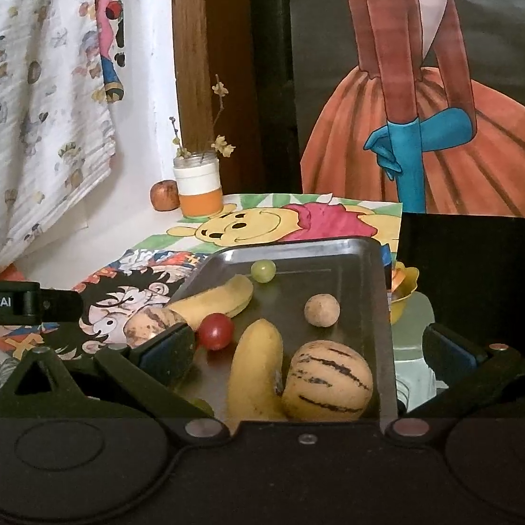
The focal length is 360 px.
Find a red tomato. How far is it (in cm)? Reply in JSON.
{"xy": [215, 331], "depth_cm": 26.6}
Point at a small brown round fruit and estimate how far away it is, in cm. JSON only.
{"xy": [321, 311], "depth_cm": 27.4}
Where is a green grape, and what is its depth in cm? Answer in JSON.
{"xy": [263, 270], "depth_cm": 36.1}
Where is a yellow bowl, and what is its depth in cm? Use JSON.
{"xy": [404, 288], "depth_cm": 68.1}
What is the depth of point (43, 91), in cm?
39.4
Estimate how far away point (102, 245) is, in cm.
51.3
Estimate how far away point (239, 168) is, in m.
0.770
